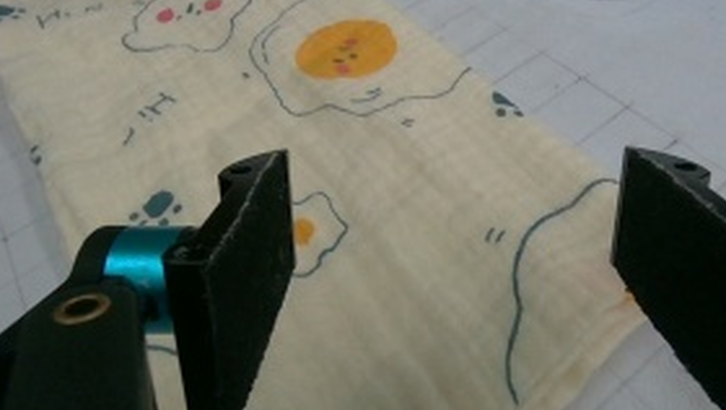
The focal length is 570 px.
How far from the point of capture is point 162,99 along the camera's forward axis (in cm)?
22.2

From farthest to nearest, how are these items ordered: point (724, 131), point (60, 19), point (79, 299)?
point (60, 19) > point (724, 131) > point (79, 299)

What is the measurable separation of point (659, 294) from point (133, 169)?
0.170 m

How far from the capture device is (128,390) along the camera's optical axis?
0.056 m

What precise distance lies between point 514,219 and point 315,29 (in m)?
0.111

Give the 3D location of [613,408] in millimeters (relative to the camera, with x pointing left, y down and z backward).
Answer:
(-58, 47, -131)

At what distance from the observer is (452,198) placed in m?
0.168

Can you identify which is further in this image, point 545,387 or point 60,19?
point 60,19

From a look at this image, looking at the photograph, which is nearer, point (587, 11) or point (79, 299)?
point (79, 299)

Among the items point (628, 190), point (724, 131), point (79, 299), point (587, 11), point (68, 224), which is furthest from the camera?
point (587, 11)

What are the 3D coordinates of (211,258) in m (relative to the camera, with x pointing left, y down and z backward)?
(0.018, 0.006, -0.071)

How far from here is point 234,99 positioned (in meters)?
0.215

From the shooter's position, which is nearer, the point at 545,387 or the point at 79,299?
the point at 79,299

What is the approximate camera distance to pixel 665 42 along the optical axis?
0.194 metres

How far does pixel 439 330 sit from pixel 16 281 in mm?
133

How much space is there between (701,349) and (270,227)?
0.067 meters

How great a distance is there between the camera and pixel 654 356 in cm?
13.5

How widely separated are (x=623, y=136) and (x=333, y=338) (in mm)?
110

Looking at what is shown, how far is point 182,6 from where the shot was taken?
25.5cm

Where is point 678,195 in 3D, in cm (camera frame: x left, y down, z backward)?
(-4.8, -0.1, -8.3)

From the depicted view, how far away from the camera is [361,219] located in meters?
0.173

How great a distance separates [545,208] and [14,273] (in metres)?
0.166

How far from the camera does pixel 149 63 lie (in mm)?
237
